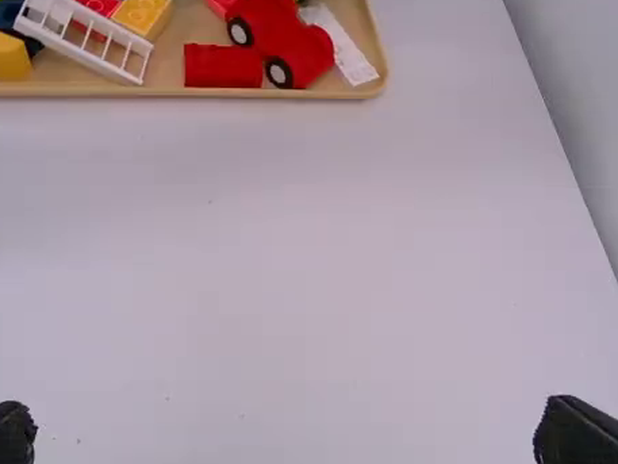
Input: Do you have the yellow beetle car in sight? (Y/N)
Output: N
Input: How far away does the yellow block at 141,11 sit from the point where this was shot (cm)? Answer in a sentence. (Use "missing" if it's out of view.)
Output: The camera is separated from the yellow block at 141,11 by 42.9 centimeters.
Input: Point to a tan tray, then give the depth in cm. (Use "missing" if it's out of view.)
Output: 122,89, 40.9 centimeters
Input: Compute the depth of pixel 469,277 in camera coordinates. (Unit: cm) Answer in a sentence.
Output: In camera coordinates, pixel 469,277 has a depth of 43.3 centimeters.
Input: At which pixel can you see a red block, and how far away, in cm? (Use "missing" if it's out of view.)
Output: 219,65, 42.9 centimeters
